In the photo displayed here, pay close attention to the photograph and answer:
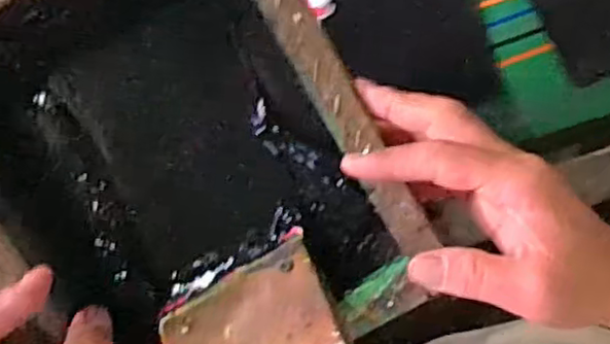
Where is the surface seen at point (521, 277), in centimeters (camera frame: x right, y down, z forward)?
(10.4, 5.0, 31.7)

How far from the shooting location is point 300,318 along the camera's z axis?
38.4cm

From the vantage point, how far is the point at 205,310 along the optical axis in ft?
1.368

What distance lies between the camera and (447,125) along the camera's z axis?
0.364 m

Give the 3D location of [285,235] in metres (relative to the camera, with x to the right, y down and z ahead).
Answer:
(-0.010, 0.038, 0.420)

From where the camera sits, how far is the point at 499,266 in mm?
320

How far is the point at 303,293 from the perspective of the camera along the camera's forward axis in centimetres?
39.2

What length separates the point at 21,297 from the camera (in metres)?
0.382

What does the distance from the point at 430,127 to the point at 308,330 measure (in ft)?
0.424

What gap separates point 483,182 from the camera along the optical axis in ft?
1.095

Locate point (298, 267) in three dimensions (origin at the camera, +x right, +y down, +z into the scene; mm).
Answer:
(-2, 55, 402)

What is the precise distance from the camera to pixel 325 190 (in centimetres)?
43.5

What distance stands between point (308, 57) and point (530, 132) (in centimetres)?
22.2

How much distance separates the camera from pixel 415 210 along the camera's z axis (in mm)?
383
